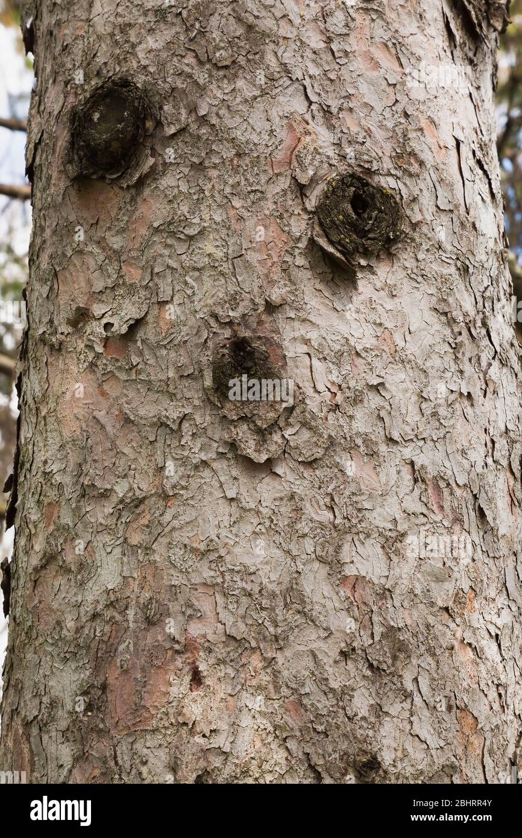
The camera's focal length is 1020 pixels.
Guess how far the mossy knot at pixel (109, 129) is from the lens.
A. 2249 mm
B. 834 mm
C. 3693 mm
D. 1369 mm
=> B. 834 mm
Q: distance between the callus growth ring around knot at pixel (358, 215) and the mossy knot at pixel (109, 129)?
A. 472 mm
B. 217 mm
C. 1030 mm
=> B. 217 mm
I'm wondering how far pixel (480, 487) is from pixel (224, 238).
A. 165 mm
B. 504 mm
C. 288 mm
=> C. 288 mm
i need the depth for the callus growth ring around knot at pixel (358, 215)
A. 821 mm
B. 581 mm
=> A. 821 mm
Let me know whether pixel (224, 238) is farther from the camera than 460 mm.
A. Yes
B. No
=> A. Yes
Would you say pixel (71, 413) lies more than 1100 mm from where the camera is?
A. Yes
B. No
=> B. No
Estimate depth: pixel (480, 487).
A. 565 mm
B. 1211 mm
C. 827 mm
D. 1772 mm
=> C. 827 mm
